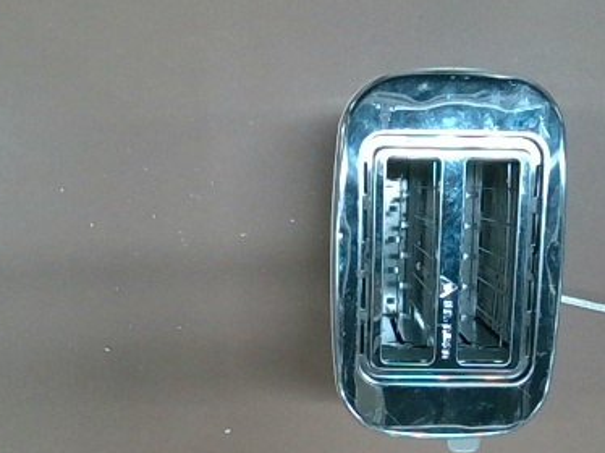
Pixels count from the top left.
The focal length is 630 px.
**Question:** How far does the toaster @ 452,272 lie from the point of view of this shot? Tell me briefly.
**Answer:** Measured from the camera, the toaster @ 452,272 is 16.3 inches away.

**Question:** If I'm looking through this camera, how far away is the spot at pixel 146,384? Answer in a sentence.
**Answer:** The photo places the spot at pixel 146,384 at a depth of 24.1 inches.

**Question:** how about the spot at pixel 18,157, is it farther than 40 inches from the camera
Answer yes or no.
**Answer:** No.

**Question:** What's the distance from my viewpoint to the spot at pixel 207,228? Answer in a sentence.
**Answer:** The camera sees the spot at pixel 207,228 at a depth of 23.6 inches.

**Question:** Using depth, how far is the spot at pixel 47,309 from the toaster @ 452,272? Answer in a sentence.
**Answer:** Between the spot at pixel 47,309 and the toaster @ 452,272, the distance is 15.8 inches.

